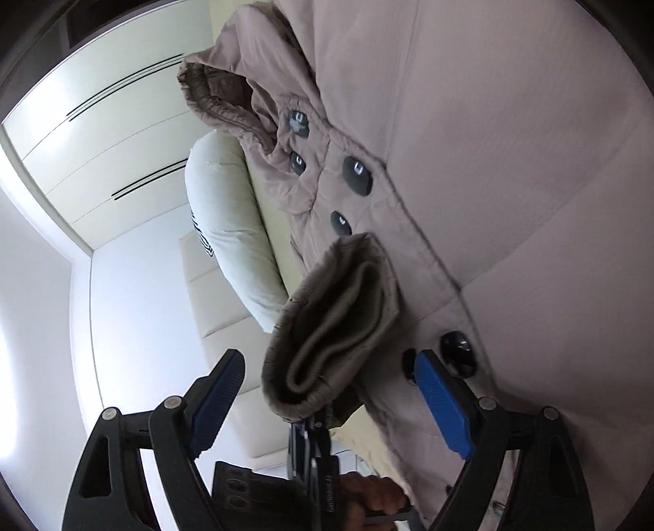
Input: Which one is closer to the lens, the spot at pixel (x=175, y=305) or the spot at pixel (x=209, y=354), in this image?
Output: That's the spot at pixel (x=209, y=354).
Input: Camera-to-spot at pixel (x=128, y=393) range (m)? Round it.
Output: Roughly 1.4 meters.
Input: Guess how far the spot at pixel (x=157, y=199) is from the lens. (in m) Round it.
Output: Roughly 1.9 meters.
